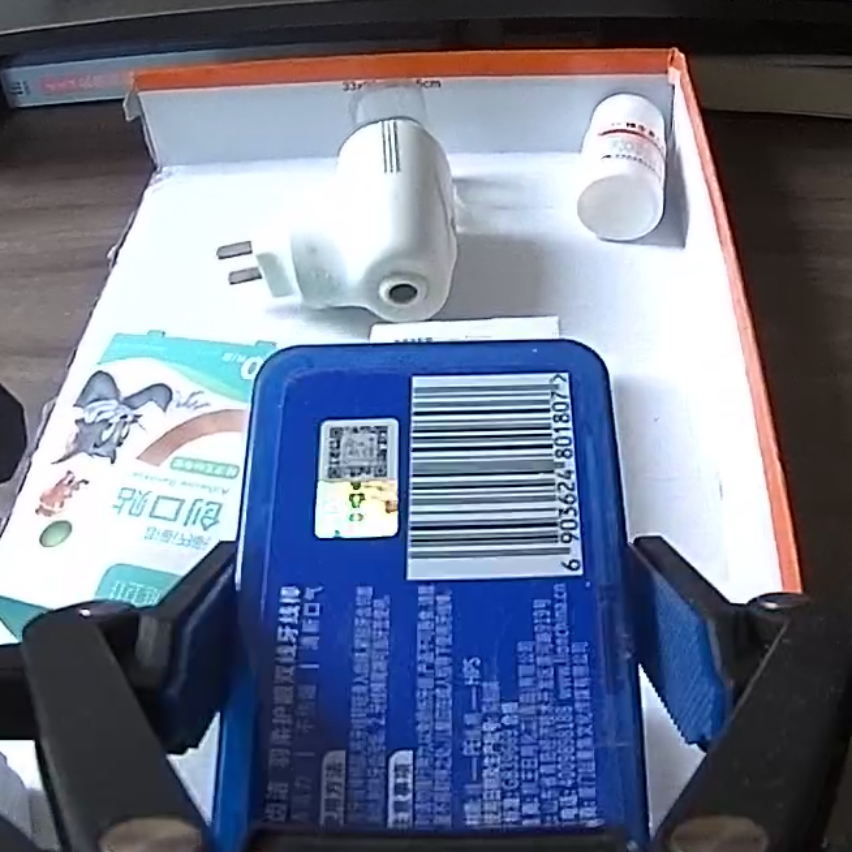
quick q: the barcode or the small white bottle, which is smaller in real life?
1) the barcode
2) the small white bottle
Answer:
1) the barcode
Should the green-white carton at (130, 473) be slid right or left to be centred horizontally, assuming the camera doesn't move?
1) right
2) left
Answer:
1) right
Given the black monitor riser, is the green-white carton at (130, 473) down or up from it in the picture?
1) down
2) up
Answer:
1) down
Image-space vertical direction needed to move the black monitor riser onto the small white bottle: up or down?
1) up
2) down
Answer:
2) down
Imagine the robot picked up the barcode and placed it at the small white bottle. Would it have moved the object closer to the camera or farther from the camera?
1) farther
2) closer
Answer:
1) farther
Consider the black monitor riser. Is the green-white carton at (130, 473) to its right or its left in the image?
1) left
2) right
Answer:
1) left
Which direction in the image, down or up, should the orange-rimmed white tray at (741, 357) be moved toward the barcode?
1) down
2) up
Answer:
1) down
